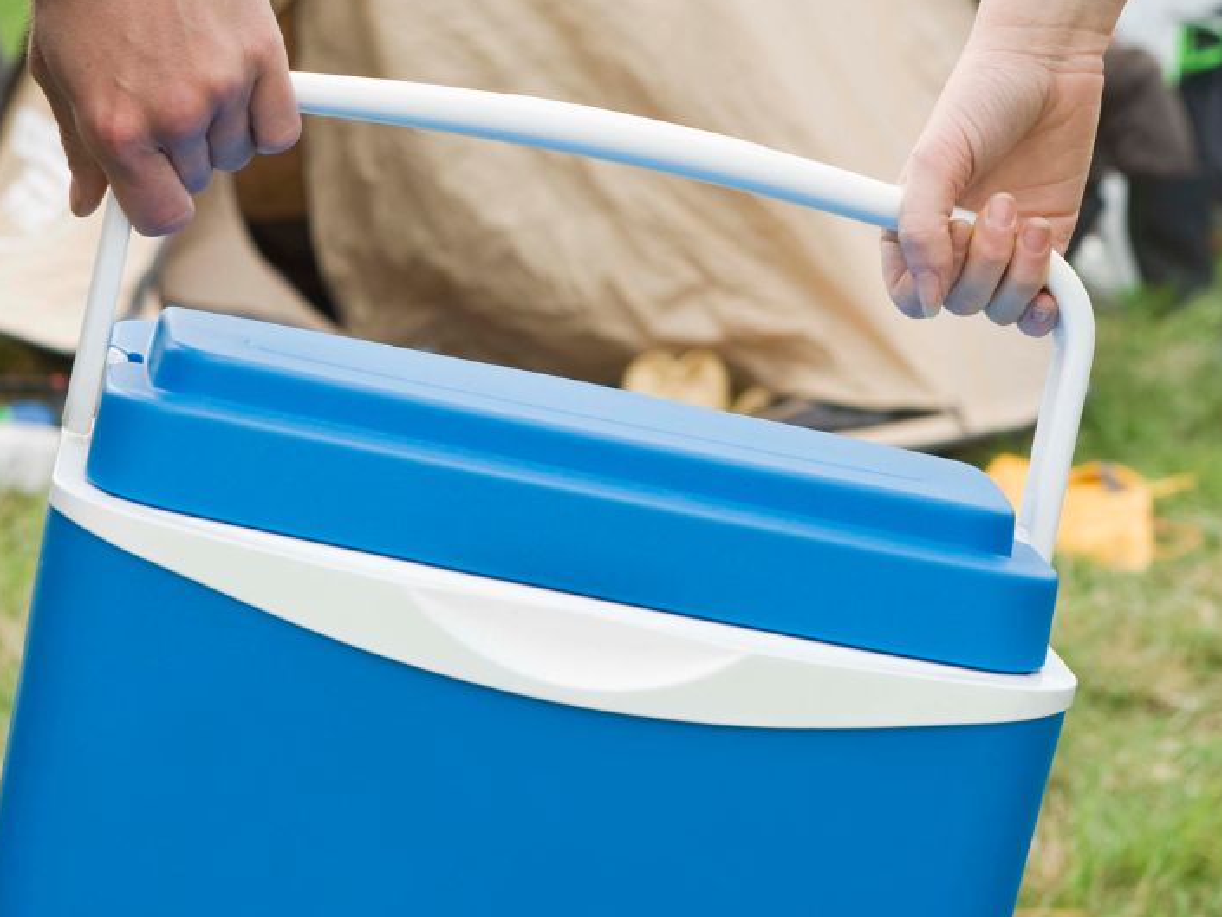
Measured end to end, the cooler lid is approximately 0.35 m.
